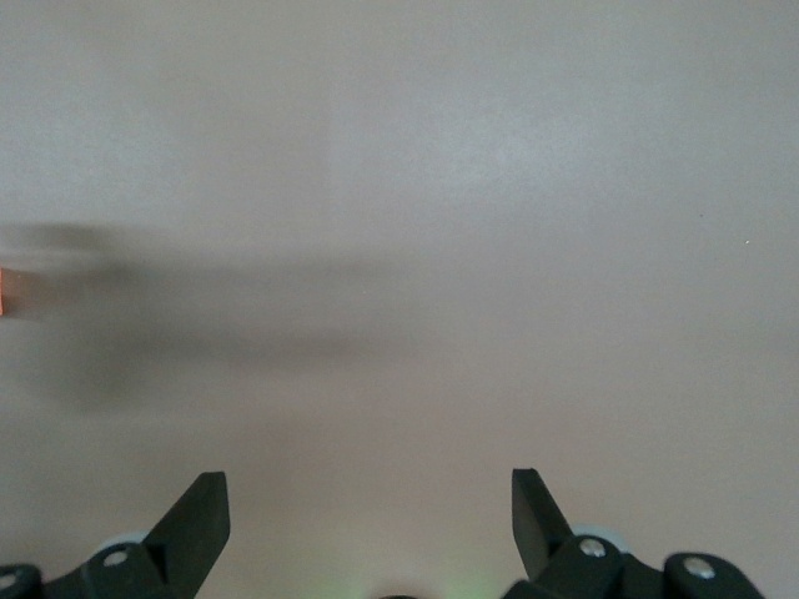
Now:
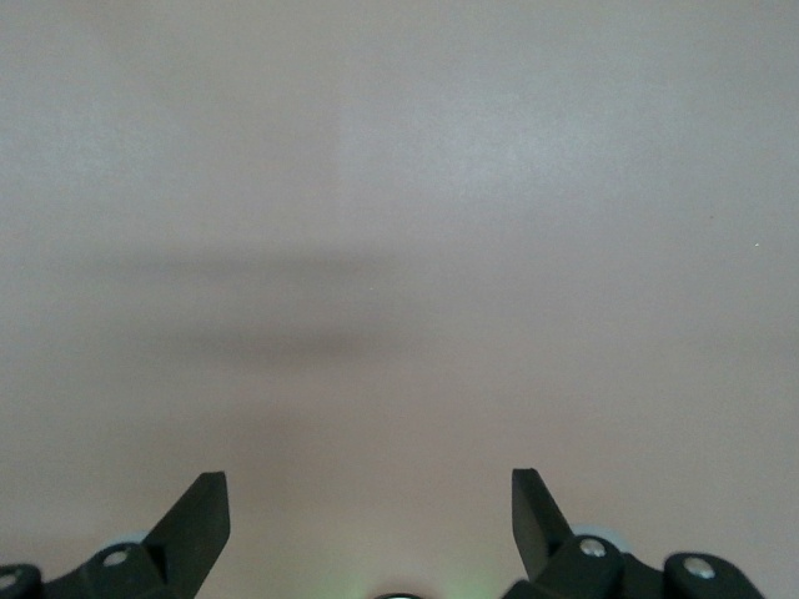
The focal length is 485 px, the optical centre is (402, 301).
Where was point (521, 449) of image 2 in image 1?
[521, 449]
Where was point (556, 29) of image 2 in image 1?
[542, 32]
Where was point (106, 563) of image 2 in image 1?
on the gripper
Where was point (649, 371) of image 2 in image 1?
[644, 369]
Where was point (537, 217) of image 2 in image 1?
[528, 218]
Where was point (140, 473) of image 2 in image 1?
[139, 479]
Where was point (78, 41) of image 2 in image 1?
[70, 53]
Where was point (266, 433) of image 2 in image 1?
[263, 438]
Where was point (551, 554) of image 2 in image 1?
on the gripper
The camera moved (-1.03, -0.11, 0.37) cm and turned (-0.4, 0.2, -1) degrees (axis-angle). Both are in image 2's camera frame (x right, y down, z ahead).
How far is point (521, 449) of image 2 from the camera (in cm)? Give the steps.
In image 1: (521, 449)
Lens distortion: small
Without the rotation = (521, 449) rotated by (0.4, -0.2, 1) degrees = (516, 447)
Shift in x = 516 - 521 = -5 px, too small to triangulate
Depth by eye ≈ 63.1 cm
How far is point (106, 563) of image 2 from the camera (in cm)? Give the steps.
In image 1: it moves with the camera, so can't triangulate
Depth by eye ≈ 10.1 cm
